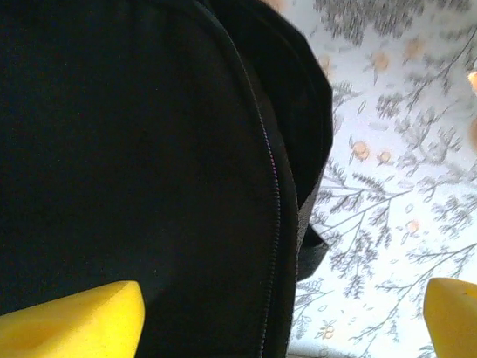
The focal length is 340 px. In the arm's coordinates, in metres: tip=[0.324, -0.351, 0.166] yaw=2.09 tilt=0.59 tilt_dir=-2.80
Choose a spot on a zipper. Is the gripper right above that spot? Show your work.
Zipper: pixel (234, 56)
Spot straight below the gripper: (273, 277)
Offset right in the picture ≈ -0.015 m
Offset up in the picture ≈ 0.091 m
Picture right, in the arm's axes = (cos(yaw), sin(yaw)) = (cos(2.09), sin(2.09)) = (-0.496, 0.868)
Picture up, in the arm's axes = (-sin(yaw), cos(yaw)) = (-0.868, -0.496)
Move = offset right × picture right + offset up × picture up = -0.015 × (-0.496, 0.868) + 0.091 × (-0.868, -0.496) = (-0.072, -0.058) m
Target = tip + move = (0.324, -0.351) + (-0.072, -0.058) = (0.252, -0.409) m
Distance to move = √((-0.072)² + (-0.058)²) = 0.092 m
Lined up (within 0.02 m)? 0.092 ≥ 0.02, so no
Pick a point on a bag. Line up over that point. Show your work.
Bag: pixel (183, 60)
Spot straight below the gripper: (273, 277)
Offset right in the picture ≈ -0.038 m
Offset up in the picture ≈ 0.094 m
Picture right, in the arm's axes = (cos(yaw), sin(yaw)) = (cos(2.09), sin(2.09)) = (-0.496, 0.868)
Picture up, in the arm's axes = (-sin(yaw), cos(yaw)) = (-0.868, -0.496)
Move = offset right × picture right + offset up × picture up = -0.038 × (-0.496, 0.868) + 0.094 × (-0.868, -0.496) = (-0.063, -0.080) m
Target = tip + move = (0.324, -0.351) + (-0.063, -0.080) = (0.261, -0.431) m
Distance to move = √((-0.063)² + (-0.080)²) = 0.102 m
Lined up to begin with (within 0.02 m)? 0.102 ≥ 0.02, so no
